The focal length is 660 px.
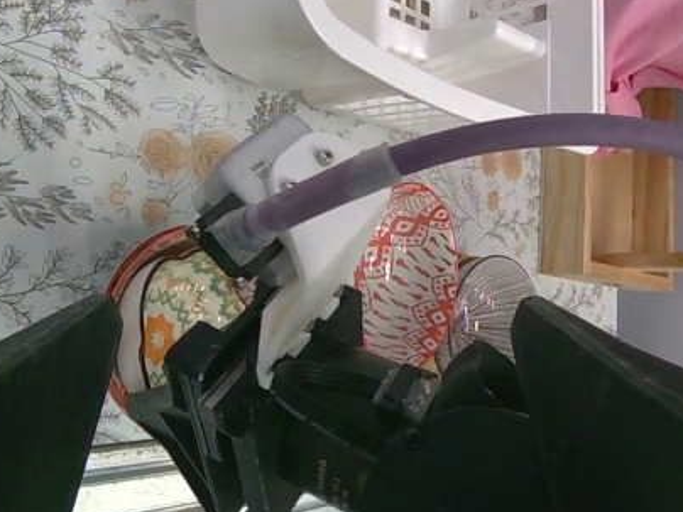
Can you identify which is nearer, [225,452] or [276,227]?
[276,227]

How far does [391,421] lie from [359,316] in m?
0.051

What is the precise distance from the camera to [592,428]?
11.2cm

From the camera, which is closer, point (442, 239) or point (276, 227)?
point (276, 227)

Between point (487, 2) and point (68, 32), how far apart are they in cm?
36.2

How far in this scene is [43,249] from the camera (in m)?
0.364

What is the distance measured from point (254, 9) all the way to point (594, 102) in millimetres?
286

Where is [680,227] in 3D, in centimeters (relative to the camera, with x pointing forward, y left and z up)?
(85.8, -44.1, 3.8)

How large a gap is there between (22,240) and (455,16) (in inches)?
16.53

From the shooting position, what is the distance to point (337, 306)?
24.3 centimetres

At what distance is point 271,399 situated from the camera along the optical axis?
0.728 feet

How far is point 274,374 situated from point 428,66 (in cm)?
38.5

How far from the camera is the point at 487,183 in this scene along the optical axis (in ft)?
2.150

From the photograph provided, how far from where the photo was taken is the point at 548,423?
13.4 centimetres

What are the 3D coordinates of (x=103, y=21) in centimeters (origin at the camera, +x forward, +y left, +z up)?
(38.9, 14.4, 14.2)

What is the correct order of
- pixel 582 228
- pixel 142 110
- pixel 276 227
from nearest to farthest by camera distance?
pixel 276 227 → pixel 142 110 → pixel 582 228

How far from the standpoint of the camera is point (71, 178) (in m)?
0.376

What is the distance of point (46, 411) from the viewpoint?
4.49 inches

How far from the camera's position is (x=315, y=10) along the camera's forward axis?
1.017 ft

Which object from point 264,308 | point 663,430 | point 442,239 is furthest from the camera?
point 442,239

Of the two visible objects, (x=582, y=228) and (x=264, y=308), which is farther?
(x=582, y=228)

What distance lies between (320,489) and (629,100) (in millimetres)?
682

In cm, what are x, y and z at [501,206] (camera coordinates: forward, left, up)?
(67.1, -16.2, 5.0)
